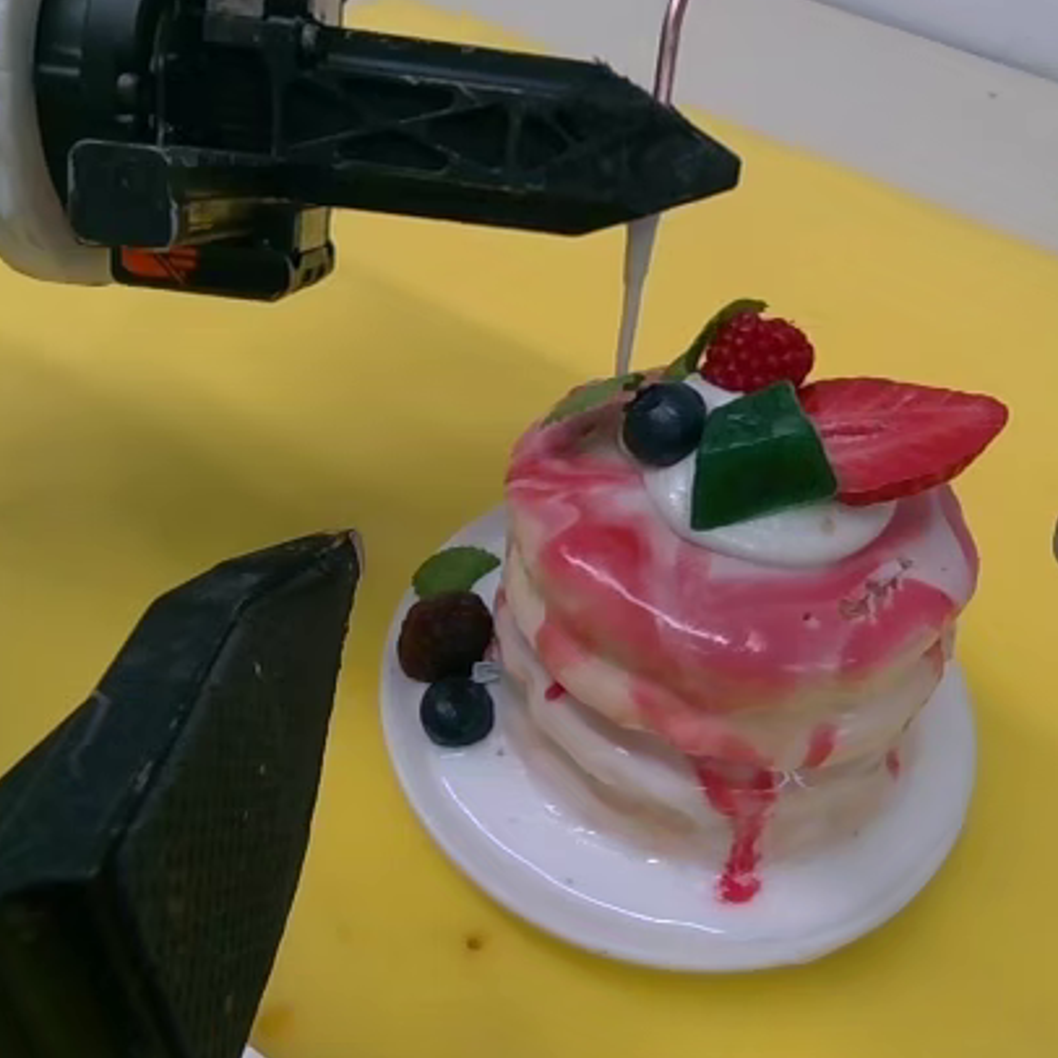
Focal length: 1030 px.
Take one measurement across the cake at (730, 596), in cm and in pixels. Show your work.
Real size ≈ 8.0 cm
Edges: (507, 505), (939, 682)
Apparent size = √((939 - 507)² + (682 - 505)²) = 467 px
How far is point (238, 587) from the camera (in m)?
0.079
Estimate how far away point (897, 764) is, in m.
0.196
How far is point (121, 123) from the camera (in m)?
0.150
